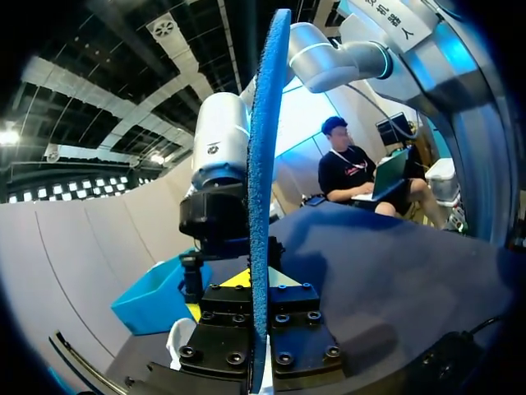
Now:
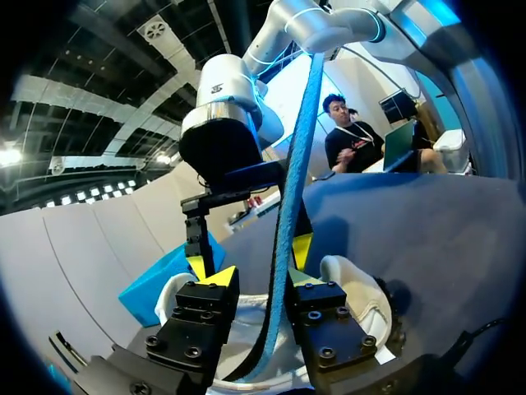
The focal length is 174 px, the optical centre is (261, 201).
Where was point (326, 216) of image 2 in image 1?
[310, 250]
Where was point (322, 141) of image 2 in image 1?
[316, 163]
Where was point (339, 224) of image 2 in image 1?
[320, 263]
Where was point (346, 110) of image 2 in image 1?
[343, 135]
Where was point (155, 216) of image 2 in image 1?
[145, 219]
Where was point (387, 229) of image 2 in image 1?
[361, 276]
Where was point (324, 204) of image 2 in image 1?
[310, 235]
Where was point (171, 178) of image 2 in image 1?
[163, 182]
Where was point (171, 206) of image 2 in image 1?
[161, 212]
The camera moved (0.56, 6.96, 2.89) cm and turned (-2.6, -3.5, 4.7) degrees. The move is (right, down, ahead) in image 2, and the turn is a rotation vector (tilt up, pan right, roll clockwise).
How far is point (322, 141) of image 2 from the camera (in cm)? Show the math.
Same point in image 1: (316, 163)
Lens distortion: too large to triangulate
Depth by eye ≈ 181.9 cm
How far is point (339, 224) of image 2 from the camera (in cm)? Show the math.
Same point in image 1: (320, 263)
Lens distortion: too large to triangulate
Depth by eye ≈ 37.8 cm
